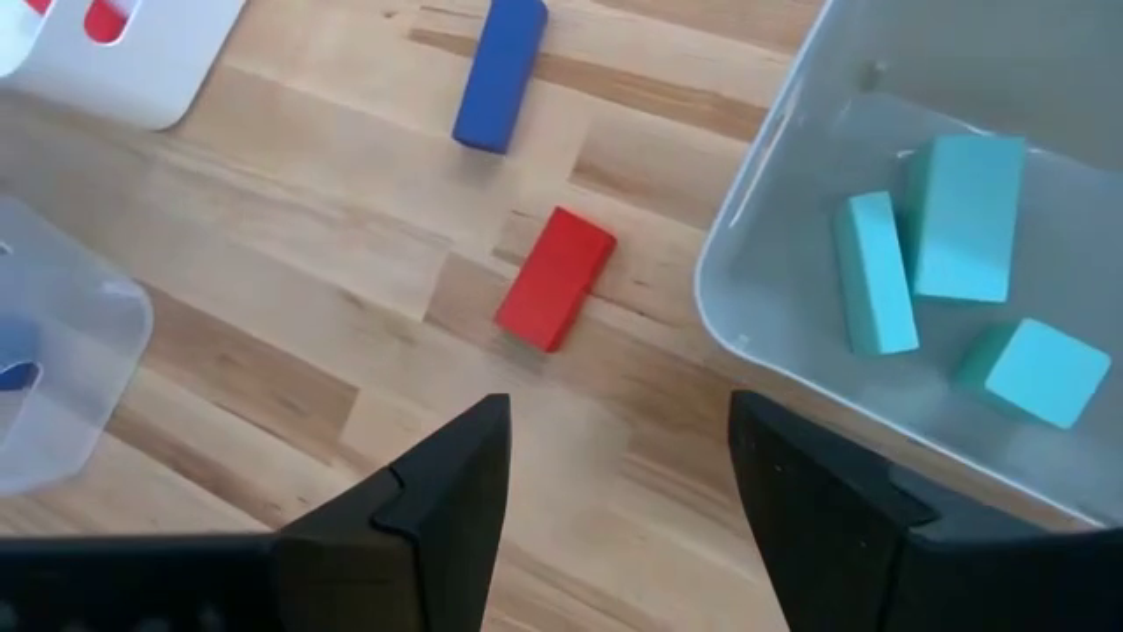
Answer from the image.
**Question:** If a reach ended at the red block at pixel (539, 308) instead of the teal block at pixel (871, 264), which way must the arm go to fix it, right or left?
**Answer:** right

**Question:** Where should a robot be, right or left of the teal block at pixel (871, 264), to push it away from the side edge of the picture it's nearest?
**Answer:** right

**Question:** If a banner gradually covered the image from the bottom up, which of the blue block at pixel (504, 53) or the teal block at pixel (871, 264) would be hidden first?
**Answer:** the teal block

